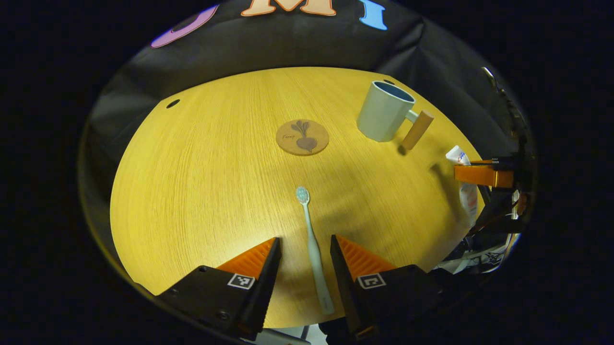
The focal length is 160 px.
In this picture, how far from the camera is the cup located at (383, 117)?
1. 1.9 in 2. 3.8 in 3. 7.5 in
3
In this picture, how far from the camera is the coaster located at (302, 136)?
1. 8.8 in 2. 75.8 in 3. 18.0 in 4. 36.9 in
1
In this picture, how far from the camera is the desktop located at (201, 172)?
1. 7.2 in 2. 30.9 in 3. 3.5 in 4. 14.9 in
1
In this picture, how far from the camera is the toothbrush located at (312, 245)?
1. 3.5 in 2. 5.6 in
2
In this picture, how far from the camera is the spot at pixel (331, 166)?
1. 11.3 in 2. 16.1 in 3. 7.9 in
3
In this picture, how far from the camera is the spot at pixel (269, 214)?
1. 1.7 in 2. 3.3 in 3. 6.3 in 4. 12.2 in
3
Which has more distance from the camera: the spot at pixel (238, 83) or the spot at pixel (235, 270)?
1. the spot at pixel (235, 270) 2. the spot at pixel (238, 83)
2
